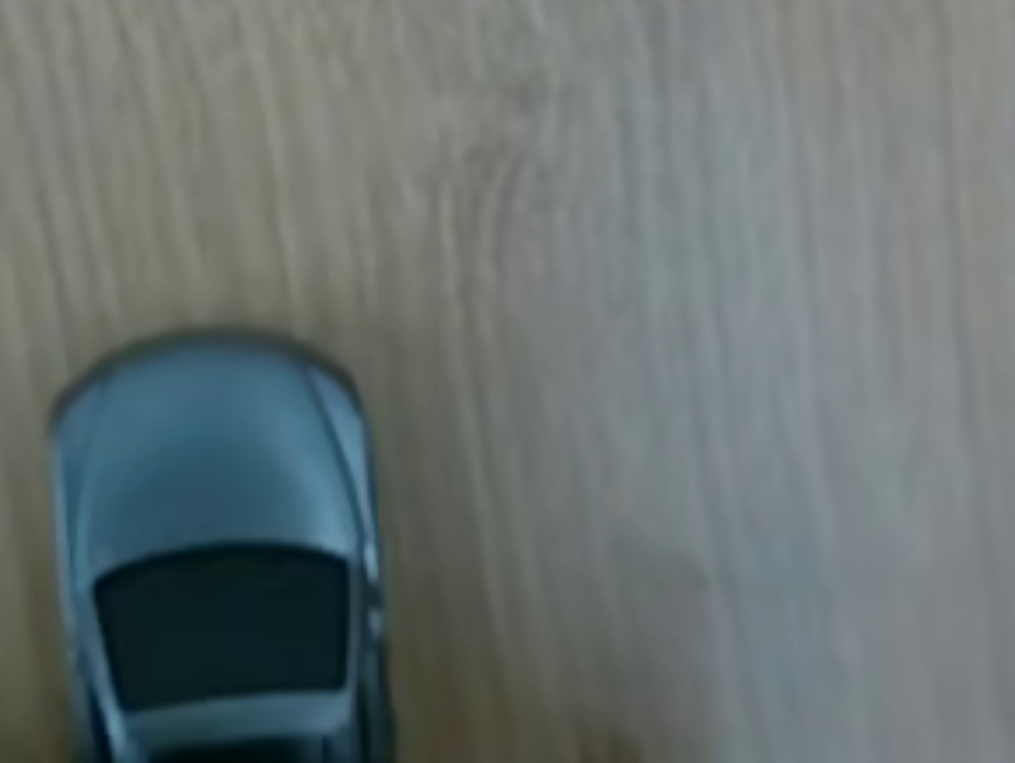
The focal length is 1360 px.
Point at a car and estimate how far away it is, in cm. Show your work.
Pixel: (211, 453)
Endpoints: (75, 740), (389, 714)
Size in pixels = sqrt((389 - 75)**2 + (740 - 714)**2) = 315 px
Real size ~ 2.4 cm
Depth = focal length * real size / size in pixels = 1360 * 2.4 / 315 = 10.4 cm
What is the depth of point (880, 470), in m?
0.128
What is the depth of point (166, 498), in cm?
10.5
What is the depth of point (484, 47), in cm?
12.1
